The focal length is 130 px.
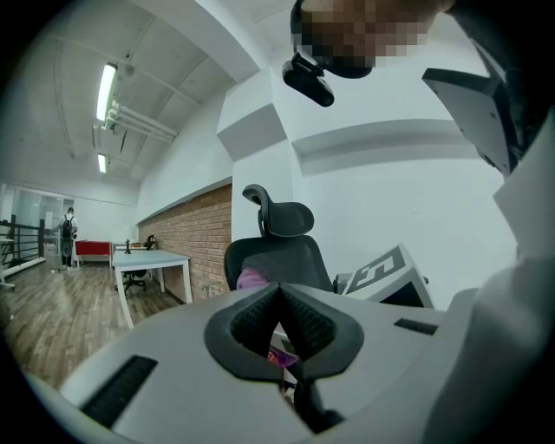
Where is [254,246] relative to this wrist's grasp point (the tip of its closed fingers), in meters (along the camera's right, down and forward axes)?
(-0.053, 0.008, 0.176)

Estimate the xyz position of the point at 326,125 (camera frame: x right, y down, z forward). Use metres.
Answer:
(0.262, -0.475, 0.548)

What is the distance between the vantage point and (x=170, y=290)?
173.4 centimetres

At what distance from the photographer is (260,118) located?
57.3 centimetres

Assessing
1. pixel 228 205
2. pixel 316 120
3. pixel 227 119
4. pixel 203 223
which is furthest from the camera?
pixel 203 223

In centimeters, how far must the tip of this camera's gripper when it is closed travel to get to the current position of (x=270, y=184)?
58.6

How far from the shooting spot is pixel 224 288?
1048 mm

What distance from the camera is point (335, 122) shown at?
52.7cm

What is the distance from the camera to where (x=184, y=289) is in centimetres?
140.8

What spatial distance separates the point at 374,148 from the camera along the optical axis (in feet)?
1.840

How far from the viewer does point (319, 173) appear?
2.338ft

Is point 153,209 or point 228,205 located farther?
point 153,209

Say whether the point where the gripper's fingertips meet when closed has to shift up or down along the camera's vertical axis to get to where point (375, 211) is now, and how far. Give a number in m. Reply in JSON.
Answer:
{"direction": "up", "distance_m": 0.093}

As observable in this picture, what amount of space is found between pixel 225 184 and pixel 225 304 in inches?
43.11

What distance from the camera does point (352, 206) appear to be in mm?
614

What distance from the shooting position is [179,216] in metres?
1.559

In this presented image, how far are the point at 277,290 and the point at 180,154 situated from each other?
2.157m

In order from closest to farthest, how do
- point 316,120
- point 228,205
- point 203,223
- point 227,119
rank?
1. point 316,120
2. point 227,119
3. point 228,205
4. point 203,223

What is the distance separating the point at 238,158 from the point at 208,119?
1063 millimetres

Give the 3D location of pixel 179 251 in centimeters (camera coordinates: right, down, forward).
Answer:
(-132.0, 44.2, 154.0)

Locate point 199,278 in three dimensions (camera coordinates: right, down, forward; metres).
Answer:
(-0.843, 0.668, 1.261)

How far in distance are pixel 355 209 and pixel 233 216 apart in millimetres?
679

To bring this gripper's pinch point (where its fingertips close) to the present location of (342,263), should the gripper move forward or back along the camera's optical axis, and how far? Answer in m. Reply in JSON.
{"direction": "forward", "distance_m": 0.502}

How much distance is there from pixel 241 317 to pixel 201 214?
1433mm

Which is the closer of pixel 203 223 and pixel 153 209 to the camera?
pixel 203 223

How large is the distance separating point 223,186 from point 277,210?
0.941 metres

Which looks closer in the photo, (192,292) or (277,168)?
(277,168)
